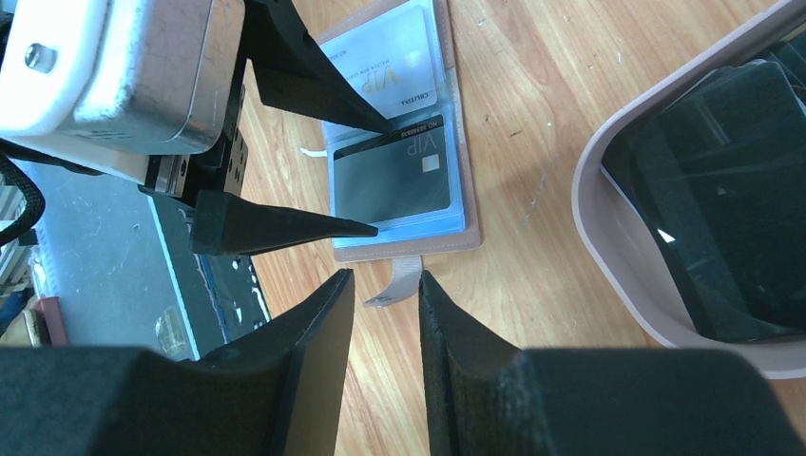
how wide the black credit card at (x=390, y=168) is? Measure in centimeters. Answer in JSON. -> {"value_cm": 5}
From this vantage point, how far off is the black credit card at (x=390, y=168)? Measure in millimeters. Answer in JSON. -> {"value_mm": 246}
